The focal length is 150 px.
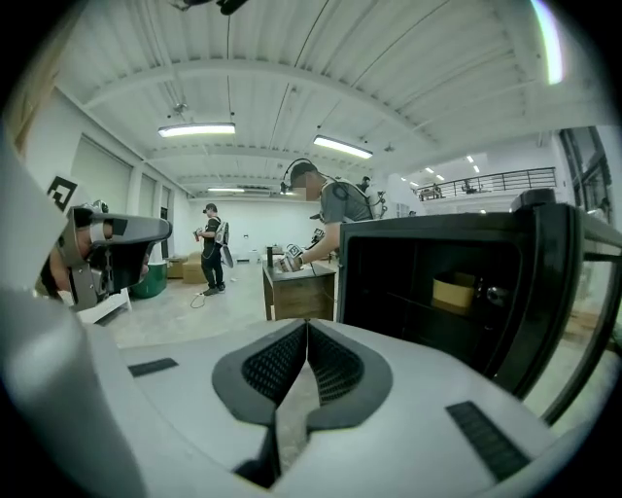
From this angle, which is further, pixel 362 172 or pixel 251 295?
pixel 362 172

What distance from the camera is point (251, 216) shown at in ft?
17.99

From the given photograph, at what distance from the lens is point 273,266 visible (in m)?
1.28

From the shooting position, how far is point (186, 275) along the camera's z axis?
9.077 feet

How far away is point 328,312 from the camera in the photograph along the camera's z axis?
3.644 feet

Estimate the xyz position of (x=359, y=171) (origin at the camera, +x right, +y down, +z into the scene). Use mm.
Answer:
(1376, -2081, 3803)

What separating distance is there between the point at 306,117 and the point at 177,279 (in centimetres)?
459.3

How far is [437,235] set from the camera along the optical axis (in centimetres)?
16.9

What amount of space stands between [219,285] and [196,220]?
12.218 ft

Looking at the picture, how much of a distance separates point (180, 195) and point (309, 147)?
453.0cm

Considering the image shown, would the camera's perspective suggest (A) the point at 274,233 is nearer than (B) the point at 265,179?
No

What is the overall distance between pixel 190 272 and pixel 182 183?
293.3cm

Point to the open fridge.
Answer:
(457, 293)

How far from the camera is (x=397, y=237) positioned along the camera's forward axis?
0.23 metres

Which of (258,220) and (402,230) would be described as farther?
(258,220)

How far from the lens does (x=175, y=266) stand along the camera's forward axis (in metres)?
2.92

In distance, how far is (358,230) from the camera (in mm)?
323

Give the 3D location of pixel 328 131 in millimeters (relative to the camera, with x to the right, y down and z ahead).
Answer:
(337, -2093, 2306)
